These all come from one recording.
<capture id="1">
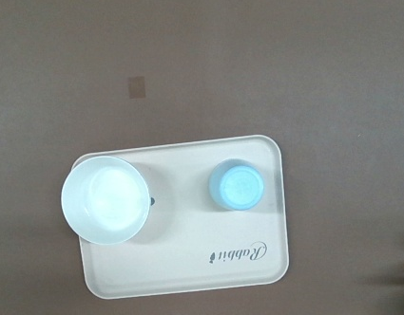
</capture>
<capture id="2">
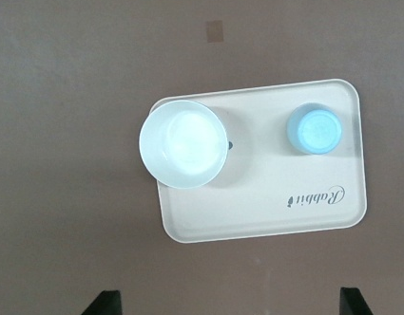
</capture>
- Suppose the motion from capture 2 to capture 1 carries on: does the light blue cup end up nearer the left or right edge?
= left
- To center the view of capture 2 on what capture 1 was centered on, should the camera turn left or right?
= right
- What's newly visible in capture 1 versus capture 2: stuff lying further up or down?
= up
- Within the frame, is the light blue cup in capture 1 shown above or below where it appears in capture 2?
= below
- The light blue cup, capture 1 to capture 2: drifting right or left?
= right
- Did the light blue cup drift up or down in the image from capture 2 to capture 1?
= down
